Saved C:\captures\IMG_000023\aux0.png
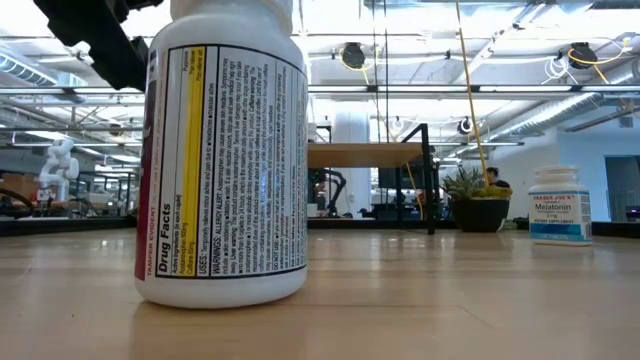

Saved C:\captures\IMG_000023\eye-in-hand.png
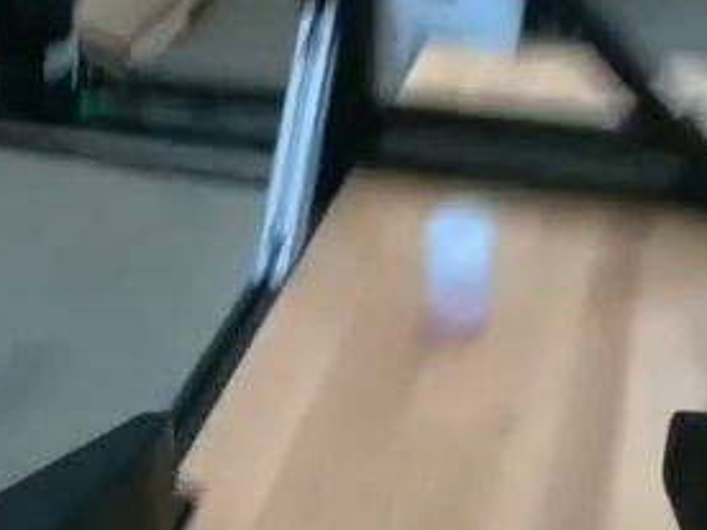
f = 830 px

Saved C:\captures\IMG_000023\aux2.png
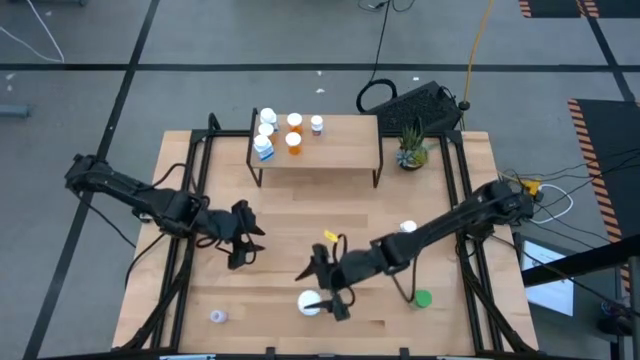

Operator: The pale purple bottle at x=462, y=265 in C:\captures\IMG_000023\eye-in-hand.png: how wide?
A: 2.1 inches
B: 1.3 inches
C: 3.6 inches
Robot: B
